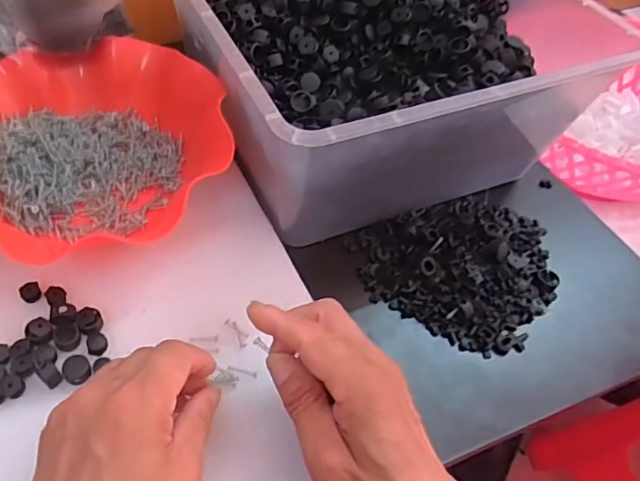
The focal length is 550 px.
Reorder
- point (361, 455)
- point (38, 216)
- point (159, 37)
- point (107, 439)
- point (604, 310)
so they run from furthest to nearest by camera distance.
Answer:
1. point (159, 37)
2. point (604, 310)
3. point (38, 216)
4. point (361, 455)
5. point (107, 439)

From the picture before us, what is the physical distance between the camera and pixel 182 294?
1.249 ft

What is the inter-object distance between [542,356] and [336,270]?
156mm

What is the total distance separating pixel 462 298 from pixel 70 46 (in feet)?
1.21

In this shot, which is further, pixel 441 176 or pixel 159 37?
pixel 159 37

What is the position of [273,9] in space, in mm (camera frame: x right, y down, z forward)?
(-39, -191, 445)

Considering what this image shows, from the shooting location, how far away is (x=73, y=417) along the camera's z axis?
0.25m

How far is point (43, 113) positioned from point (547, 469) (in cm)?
111.7

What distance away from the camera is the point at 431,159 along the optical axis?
0.42m

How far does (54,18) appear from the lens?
15.93 inches

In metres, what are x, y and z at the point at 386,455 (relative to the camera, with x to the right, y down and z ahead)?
(0.031, 0.103, 0.272)

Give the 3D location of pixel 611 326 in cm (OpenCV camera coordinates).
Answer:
(21.3, 6.3, 43.9)

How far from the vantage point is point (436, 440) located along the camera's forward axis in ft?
1.22

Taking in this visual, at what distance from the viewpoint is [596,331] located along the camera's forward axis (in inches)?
17.08

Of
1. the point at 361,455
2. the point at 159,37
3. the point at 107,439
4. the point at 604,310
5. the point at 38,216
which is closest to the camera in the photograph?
the point at 107,439

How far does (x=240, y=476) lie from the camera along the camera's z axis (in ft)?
1.06

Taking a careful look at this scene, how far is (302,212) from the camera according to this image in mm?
399

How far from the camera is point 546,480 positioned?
1.14 m

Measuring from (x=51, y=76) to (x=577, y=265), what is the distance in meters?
0.47

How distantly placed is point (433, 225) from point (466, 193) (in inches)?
2.35

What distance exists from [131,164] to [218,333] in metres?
0.17

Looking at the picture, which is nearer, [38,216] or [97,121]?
[38,216]

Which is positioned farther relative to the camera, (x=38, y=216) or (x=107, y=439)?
(x=38, y=216)
